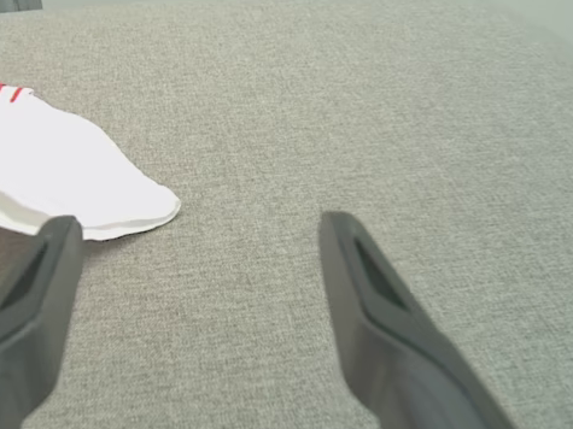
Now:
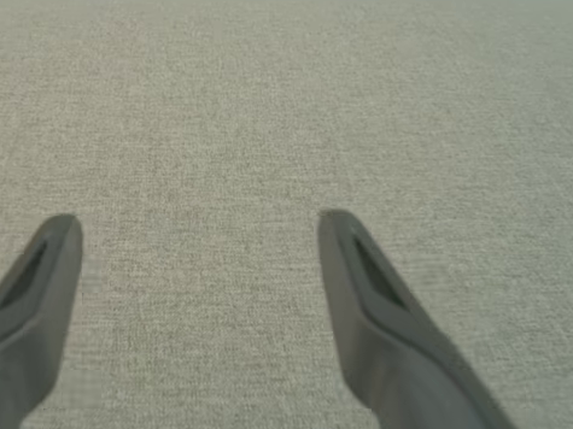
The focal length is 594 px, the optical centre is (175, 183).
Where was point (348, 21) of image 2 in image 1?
[245, 21]
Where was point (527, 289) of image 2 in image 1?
[407, 273]
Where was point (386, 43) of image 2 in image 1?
[281, 41]
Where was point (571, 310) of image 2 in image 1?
[448, 289]
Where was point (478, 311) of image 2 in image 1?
hidden
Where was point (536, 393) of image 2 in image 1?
hidden
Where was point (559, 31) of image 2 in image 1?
[447, 16]
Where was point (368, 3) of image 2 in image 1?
[266, 1]
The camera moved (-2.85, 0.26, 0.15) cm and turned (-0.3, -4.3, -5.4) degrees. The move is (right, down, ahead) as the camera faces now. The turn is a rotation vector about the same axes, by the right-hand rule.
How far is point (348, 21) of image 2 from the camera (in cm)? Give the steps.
Match in image 1: (245, 21)
Lens distortion: small
With the camera's turn undone = (245, 21) rotated by (0.3, 4.3, 5.4) degrees = (306, 25)
Disparity in x = 306 - 348 = -42 px
Pixels from centre = 306 - 175 = 131 px
Depth = (focal length * move right - pixels from centre * move ahead) / disparity = (594 * (-2.85) - 131 * 0.15) / (-42) = (-1692.9 - 19.65) / (-42) = -1712.55 / (-42) = 40.8 cm
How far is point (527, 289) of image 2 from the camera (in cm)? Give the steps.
Match in image 1: (407, 273)
Lens distortion: small
With the camera's turn undone = (407, 273) rotated by (0.3, 4.3, 5.4) degrees = (450, 297)
Disparity in x = 450 - 527 = -77 px
Pixels from centre = 450 - 175 = 275 px
Depth = (focal length * move right - pixels from centre * move ahead) / disparity = (594 * (-2.85) - 275 * 0.15) / (-77) = (-1692.9 - 41.25) / (-77) = -1734.15 / (-77) = 22.5 cm
